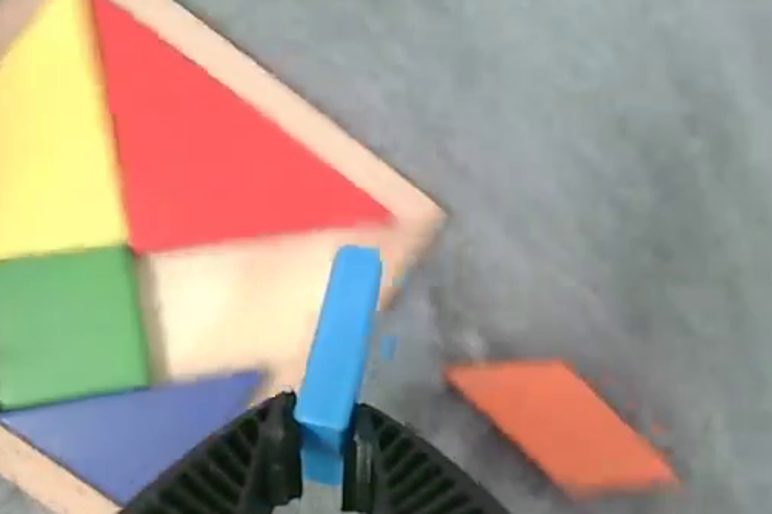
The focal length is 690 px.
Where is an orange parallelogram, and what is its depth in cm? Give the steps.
Pixel: (559, 423)
Edges: (529, 460), (594, 390)
Apparent size = √((594 - 529)² + (460 - 390)²) = 96 px
Real size ≈ 2.7 cm
Depth = focal length × real size / apparent size = 690 × 2.7 / 96 = 19.4 cm
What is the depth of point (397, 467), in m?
0.109
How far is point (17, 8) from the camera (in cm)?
17.6
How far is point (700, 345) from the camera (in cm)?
21.0
